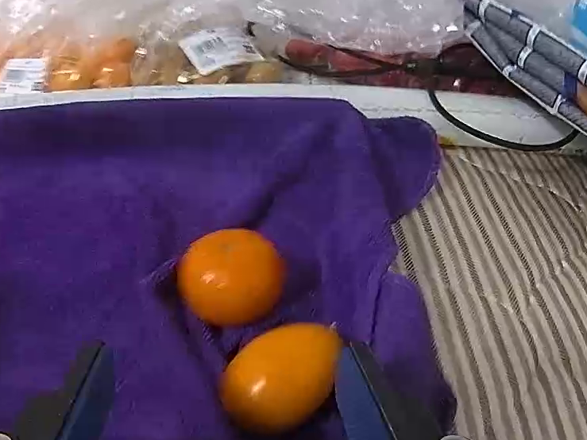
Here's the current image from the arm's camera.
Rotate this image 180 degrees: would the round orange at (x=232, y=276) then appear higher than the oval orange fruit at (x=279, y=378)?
no
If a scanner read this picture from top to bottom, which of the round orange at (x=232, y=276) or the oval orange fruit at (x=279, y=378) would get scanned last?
the oval orange fruit
